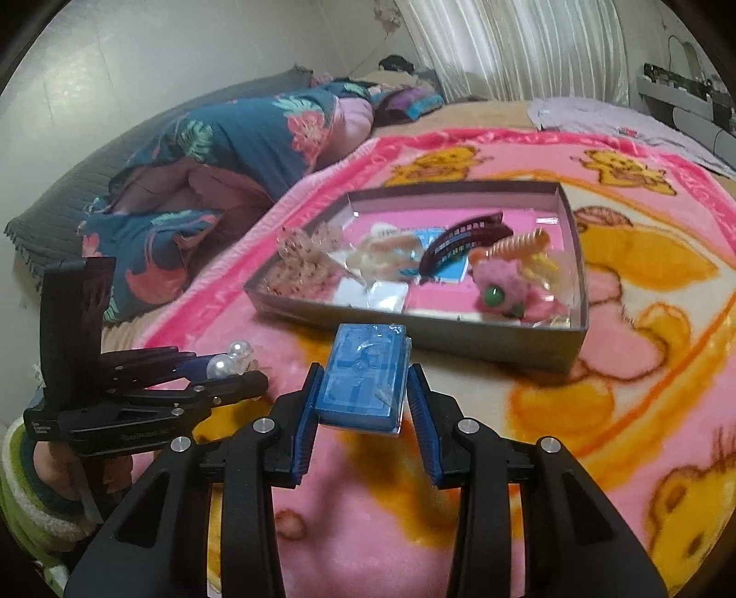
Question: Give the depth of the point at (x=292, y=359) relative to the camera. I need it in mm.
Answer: Approx. 229 mm.

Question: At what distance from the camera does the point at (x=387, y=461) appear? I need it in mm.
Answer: Approx. 140 mm.

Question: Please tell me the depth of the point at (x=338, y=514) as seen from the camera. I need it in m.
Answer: Approx. 0.121 m.

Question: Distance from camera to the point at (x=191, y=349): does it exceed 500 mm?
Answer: Nope.

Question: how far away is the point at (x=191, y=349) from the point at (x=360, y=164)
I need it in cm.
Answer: Approx. 52.7 cm.

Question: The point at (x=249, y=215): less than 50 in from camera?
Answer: Yep.

